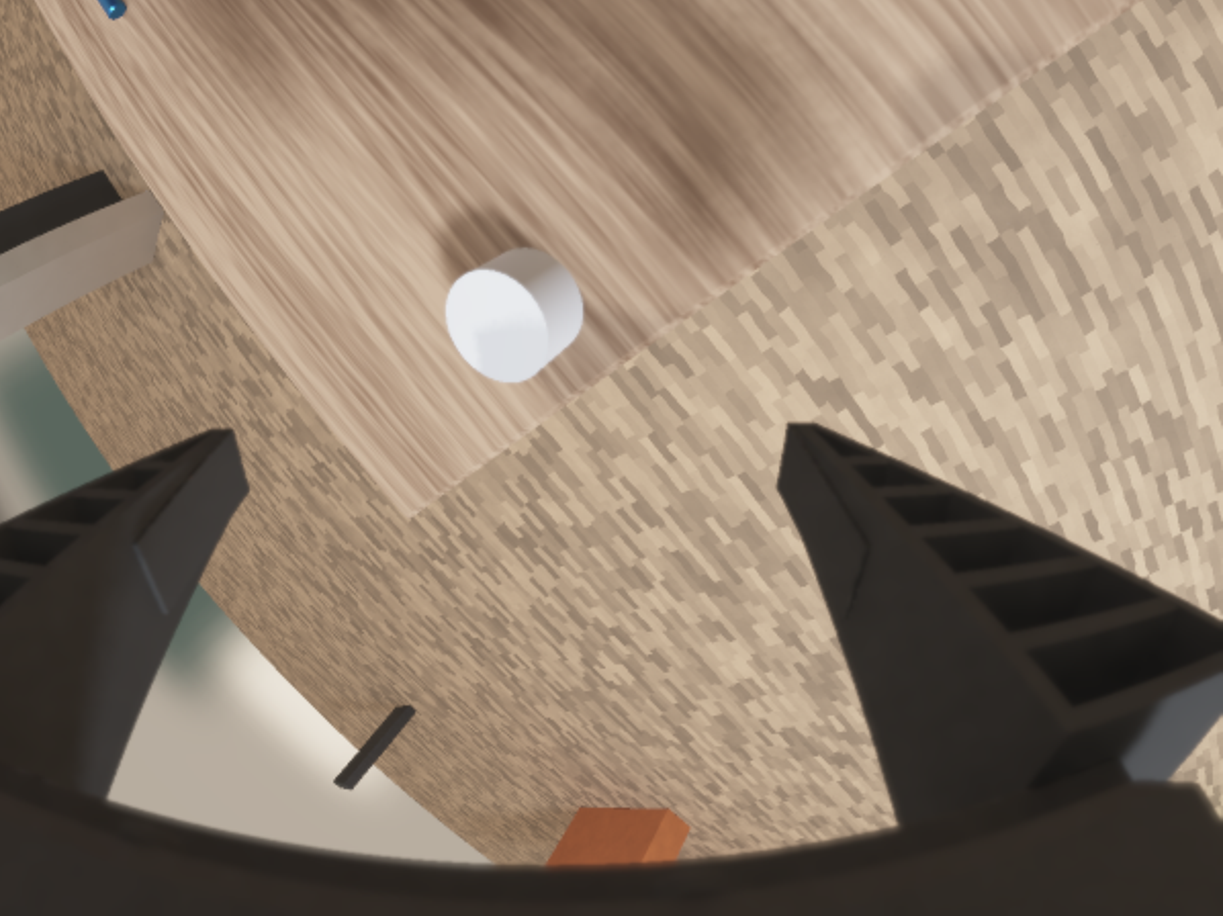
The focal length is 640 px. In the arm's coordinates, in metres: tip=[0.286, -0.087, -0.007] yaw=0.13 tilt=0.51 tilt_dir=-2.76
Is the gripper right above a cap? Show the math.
Cap: at (514, 313)
Going straight down, the gripper lands at: (652, 309)
Error right in the image ≈ -0.027 m
Error up in the image ≈ 0.001 m
Image right, in the arm's axes = (cos(yaw), sin(yaw)) = (cos(0.13), sin(0.13)) = (0.992, 0.130)
Image up, in the arm's axes = (-sin(yaw), cos(yaw)) = (-0.130, 0.992)
Move = error right * image right + error up * image up = -0.027 * (0.992, 0.130) + 0.001 * (-0.130, 0.992) = (-0.027, -0.003) m
New position = tip + move = (0.286, -0.087) + (-0.027, -0.003) = (0.259, -0.090) m
Length of the move = sqrt((-0.027)^2 + (-0.003)^2) = 0.027 m
Lined up (within 0.02 m)? 0.027 >= 0.02, so no
